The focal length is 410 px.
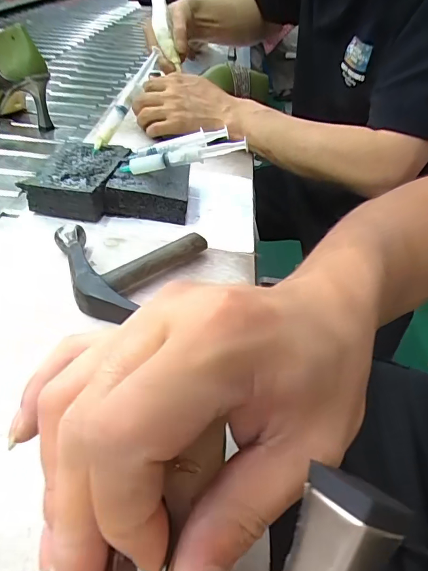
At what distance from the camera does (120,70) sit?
1.158m

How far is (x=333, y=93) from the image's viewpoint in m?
0.782

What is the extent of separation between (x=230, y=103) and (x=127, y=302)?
0.402 meters

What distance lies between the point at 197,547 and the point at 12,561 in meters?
0.144

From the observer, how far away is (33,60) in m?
0.692

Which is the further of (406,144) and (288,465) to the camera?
(406,144)

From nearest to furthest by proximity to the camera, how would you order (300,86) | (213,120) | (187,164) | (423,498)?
(423,498), (187,164), (213,120), (300,86)

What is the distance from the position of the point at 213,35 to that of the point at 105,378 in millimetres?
837

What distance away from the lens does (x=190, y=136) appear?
47.6cm

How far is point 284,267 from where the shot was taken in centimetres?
101.7

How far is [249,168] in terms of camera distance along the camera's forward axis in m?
0.574

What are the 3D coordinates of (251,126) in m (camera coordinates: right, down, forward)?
(0.052, -0.221, 0.573)

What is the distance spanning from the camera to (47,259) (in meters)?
0.394

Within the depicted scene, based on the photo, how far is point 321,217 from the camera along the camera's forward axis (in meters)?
0.955

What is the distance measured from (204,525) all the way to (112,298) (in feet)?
0.733

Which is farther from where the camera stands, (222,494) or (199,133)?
(199,133)

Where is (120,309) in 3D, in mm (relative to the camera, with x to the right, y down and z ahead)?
(-73, 19, 321)

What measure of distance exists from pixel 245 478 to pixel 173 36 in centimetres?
70.6

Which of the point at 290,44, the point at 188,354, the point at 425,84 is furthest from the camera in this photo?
the point at 290,44

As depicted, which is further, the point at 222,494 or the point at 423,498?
the point at 423,498

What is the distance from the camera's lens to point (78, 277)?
13.20 inches

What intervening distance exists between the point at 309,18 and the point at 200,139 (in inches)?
16.06

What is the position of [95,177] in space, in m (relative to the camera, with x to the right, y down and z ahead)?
(-0.129, -0.117, 0.447)
